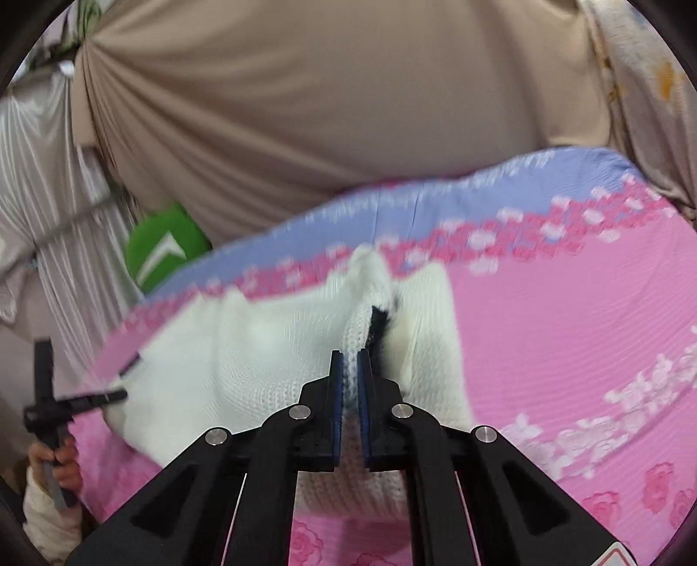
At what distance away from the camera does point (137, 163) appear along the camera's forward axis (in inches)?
24.67

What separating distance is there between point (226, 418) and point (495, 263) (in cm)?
31.2

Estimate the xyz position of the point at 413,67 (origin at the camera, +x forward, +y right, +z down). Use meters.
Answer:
(0.376, 0.124, -0.439)

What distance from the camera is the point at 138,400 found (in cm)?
25.9

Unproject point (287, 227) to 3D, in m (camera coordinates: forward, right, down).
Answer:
(0.567, -0.138, -0.140)

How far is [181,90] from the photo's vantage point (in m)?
0.435

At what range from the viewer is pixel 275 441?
6.3 centimetres

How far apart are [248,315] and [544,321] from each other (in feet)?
1.050

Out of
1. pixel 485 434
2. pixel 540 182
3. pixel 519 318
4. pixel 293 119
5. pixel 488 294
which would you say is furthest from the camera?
pixel 293 119

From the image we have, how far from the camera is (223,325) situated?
0.313 meters

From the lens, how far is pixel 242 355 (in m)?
0.254

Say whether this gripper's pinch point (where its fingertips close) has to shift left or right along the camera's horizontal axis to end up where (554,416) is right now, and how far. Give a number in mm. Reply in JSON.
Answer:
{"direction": "right", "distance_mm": 135}

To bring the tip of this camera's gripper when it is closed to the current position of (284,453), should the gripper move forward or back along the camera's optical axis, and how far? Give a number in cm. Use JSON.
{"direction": "back", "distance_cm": 7.1}

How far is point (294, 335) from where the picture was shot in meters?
0.250

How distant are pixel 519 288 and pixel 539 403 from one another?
0.125 meters

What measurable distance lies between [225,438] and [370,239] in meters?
0.389

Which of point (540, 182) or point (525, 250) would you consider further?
point (540, 182)

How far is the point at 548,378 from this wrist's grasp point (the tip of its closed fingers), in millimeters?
147

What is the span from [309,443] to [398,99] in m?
0.569

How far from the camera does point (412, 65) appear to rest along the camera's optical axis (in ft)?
1.228

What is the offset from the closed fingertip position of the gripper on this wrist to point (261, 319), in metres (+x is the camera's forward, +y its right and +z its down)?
(0.170, -0.104, -0.004)

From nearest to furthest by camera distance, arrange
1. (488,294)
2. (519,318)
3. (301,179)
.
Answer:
1. (519,318)
2. (488,294)
3. (301,179)

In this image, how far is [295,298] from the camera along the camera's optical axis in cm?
31.6

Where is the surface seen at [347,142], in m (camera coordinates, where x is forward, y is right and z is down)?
(0.512, -0.006, -0.321)

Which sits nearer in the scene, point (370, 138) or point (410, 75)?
point (410, 75)

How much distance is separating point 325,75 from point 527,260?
0.493 m

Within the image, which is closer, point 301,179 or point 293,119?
point 293,119
